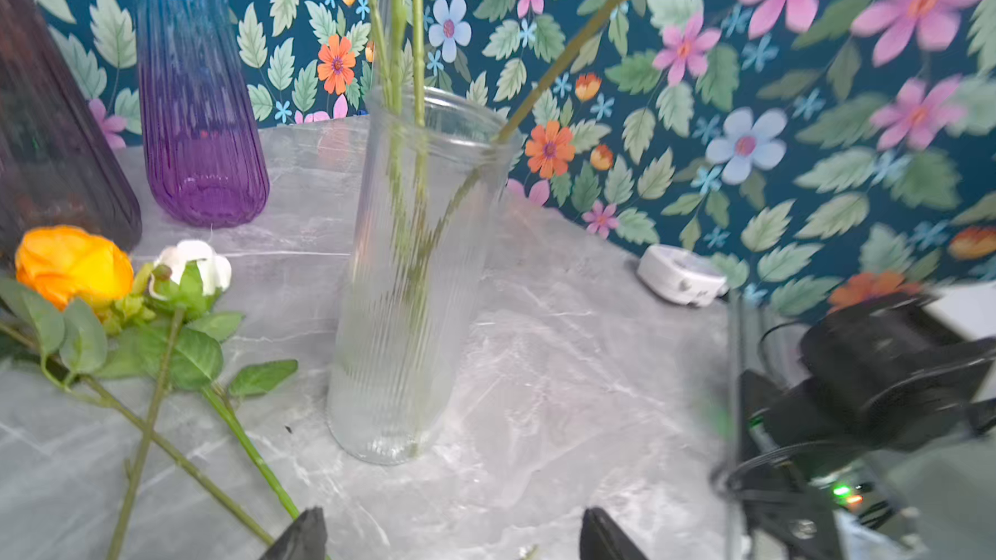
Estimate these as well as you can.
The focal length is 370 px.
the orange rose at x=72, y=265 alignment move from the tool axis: Left 25.1 centimeters, up 0.6 centimeters.
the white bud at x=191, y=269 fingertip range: 27.9 centimeters.
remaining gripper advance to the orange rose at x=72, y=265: 17.7 centimeters.
